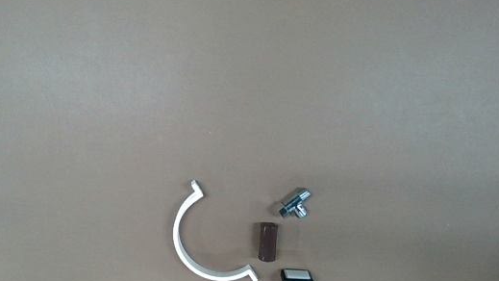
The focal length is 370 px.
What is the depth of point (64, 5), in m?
0.582
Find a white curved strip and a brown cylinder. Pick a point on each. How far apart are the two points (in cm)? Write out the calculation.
White curved strip: pixel (245, 271), depth: about 62.8 cm
Brown cylinder: pixel (268, 229), depth: about 61.0 cm
Offset in the image plane: about 8.1 cm
Depth offset = 62.8 - 61.0 = 1.8 cm
Distance = sqrt(offset in the image plane^2 + depth offset^2) = sqrt(8.1^2 + 1.8^2) = 8.3 cm
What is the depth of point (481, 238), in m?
0.623
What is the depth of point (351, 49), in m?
0.577
